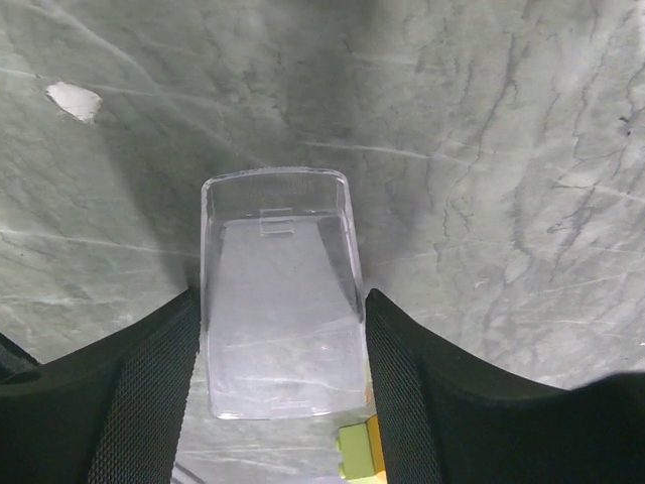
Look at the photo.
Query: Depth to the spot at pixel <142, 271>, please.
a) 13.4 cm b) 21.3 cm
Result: a)
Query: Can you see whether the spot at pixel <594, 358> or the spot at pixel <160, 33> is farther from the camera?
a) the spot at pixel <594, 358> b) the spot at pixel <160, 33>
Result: a)
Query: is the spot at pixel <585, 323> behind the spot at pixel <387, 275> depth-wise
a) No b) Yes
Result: b)
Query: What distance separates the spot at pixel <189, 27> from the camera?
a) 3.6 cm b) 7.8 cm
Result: b)
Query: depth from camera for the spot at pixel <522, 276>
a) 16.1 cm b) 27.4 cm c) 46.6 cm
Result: a)
